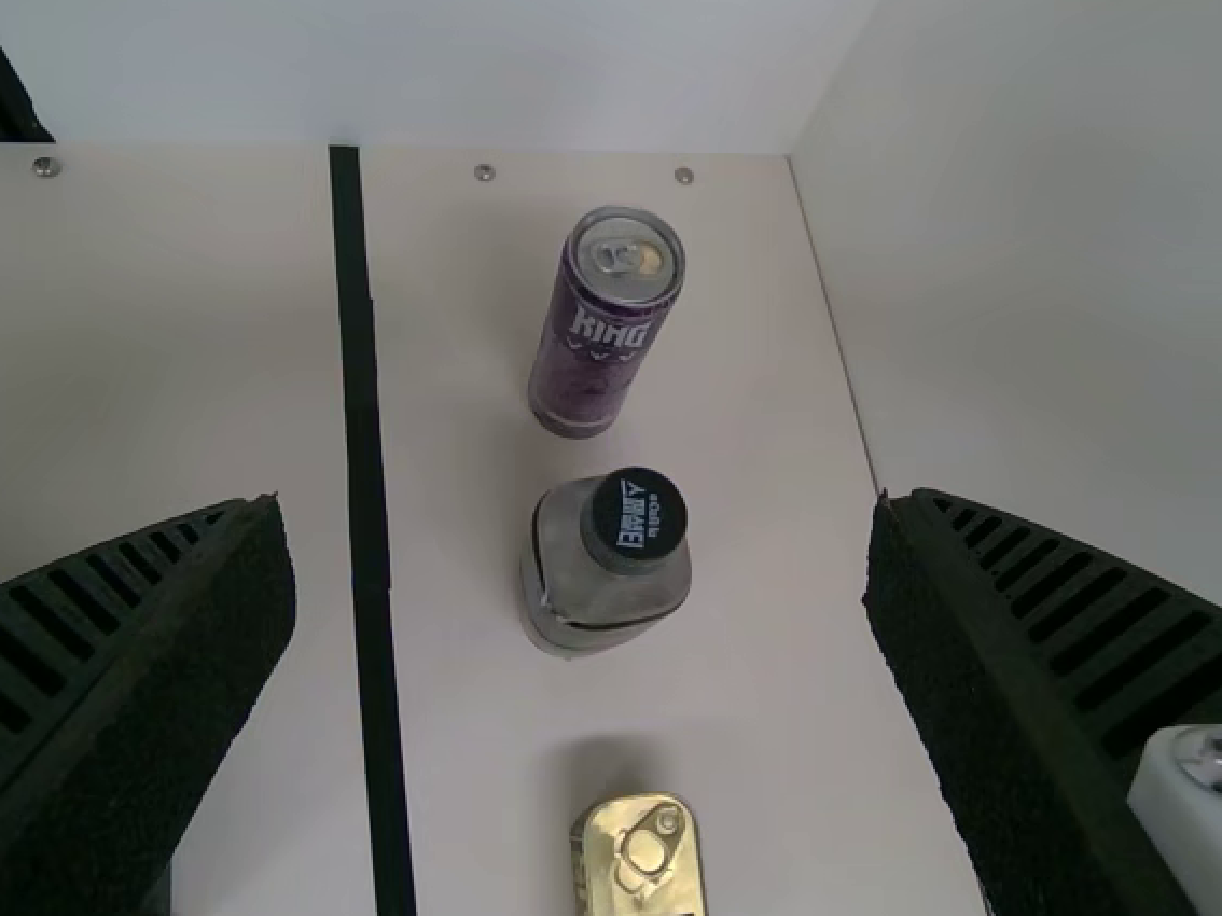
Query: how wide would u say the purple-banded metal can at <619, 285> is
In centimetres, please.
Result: 5.2 cm
